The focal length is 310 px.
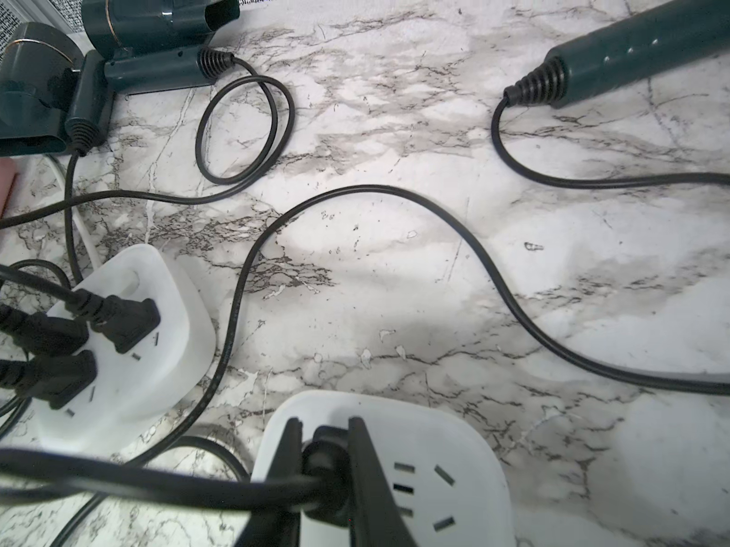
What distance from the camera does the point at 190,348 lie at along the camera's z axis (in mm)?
154

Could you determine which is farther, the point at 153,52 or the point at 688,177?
the point at 153,52

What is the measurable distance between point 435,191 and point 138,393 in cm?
19.8

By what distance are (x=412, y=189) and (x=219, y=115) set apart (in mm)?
195

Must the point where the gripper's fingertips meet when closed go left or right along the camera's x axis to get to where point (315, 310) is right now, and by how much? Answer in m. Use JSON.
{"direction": "left", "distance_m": 0.019}

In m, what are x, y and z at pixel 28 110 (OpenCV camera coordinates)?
(-0.325, -0.146, 0.254)

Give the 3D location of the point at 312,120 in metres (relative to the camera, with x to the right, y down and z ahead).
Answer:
(-0.043, -0.117, 0.243)

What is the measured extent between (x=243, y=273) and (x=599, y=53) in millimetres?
238

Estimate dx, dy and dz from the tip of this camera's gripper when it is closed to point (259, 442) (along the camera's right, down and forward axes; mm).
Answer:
(-44, 33, 60)

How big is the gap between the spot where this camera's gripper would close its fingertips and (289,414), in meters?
0.027

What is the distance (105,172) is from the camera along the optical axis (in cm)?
26.2

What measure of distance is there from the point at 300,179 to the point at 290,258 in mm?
60

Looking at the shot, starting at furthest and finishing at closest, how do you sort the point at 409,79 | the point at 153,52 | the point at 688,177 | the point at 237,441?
the point at 153,52 → the point at 409,79 → the point at 688,177 → the point at 237,441

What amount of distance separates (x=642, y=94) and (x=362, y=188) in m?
0.175

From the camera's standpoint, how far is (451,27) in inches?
10.29

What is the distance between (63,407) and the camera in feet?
0.472

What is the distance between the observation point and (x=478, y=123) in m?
0.216

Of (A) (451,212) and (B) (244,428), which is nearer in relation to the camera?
(B) (244,428)

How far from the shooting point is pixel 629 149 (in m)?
0.191

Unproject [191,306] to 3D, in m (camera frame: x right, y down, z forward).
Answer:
(-0.099, 0.017, 0.164)

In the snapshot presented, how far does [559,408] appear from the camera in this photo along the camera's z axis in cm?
14.7

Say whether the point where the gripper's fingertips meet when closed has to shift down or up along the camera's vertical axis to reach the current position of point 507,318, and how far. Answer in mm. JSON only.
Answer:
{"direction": "up", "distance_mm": 28}

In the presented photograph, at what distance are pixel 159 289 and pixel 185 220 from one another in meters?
0.078

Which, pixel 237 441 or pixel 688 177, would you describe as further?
pixel 688 177

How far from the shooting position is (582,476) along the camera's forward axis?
0.449 ft

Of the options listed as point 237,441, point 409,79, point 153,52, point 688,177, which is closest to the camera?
point 237,441

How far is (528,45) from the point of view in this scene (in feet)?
0.789
